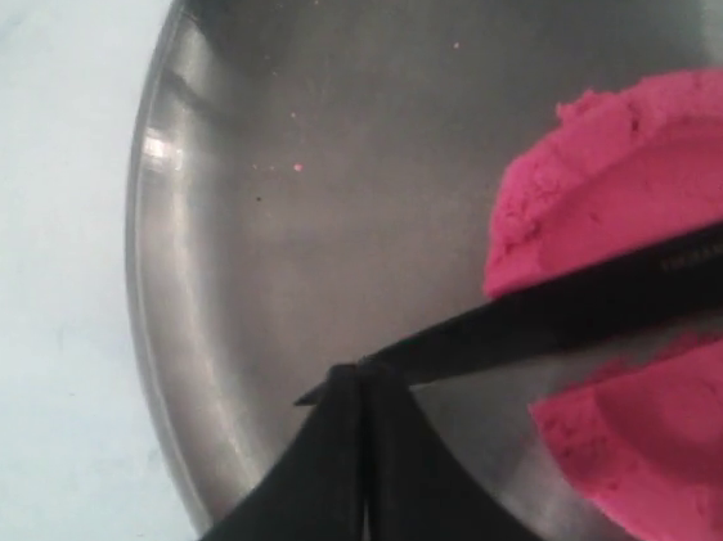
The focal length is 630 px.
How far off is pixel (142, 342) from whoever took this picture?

16.0 centimeters

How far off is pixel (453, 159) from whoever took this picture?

14.7 centimeters

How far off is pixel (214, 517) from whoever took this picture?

13.4 centimeters

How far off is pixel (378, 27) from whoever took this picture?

16.0 centimeters

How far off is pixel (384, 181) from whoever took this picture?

15.1 centimeters

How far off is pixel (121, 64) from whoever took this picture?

18.4 centimeters

